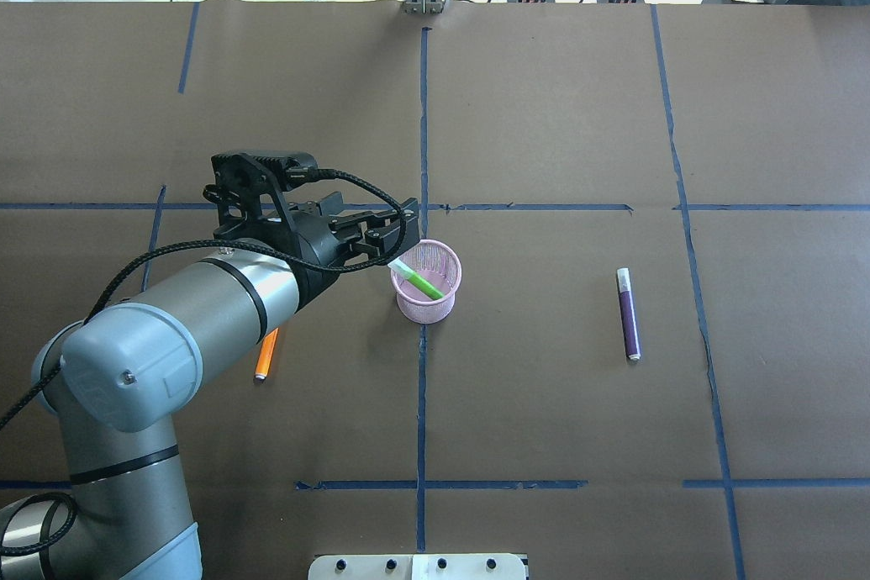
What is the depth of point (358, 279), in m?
0.854
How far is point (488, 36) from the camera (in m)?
1.018
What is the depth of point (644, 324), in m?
0.831
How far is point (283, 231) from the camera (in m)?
0.446
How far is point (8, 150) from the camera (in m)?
0.928
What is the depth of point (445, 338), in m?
0.824
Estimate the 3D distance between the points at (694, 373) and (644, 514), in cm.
20.3
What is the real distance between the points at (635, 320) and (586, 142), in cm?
30.2
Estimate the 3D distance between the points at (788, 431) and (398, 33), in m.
0.859
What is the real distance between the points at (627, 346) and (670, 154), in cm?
33.2
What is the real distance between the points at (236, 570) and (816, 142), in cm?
105.2
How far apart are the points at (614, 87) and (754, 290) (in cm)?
39.3
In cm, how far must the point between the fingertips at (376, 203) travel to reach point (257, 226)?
17.6
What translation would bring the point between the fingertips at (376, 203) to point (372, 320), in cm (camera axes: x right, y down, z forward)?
-2.8, 13.7, 22.4
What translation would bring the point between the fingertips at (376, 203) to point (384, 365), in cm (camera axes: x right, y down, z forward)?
-1.0, 19.8, 20.4
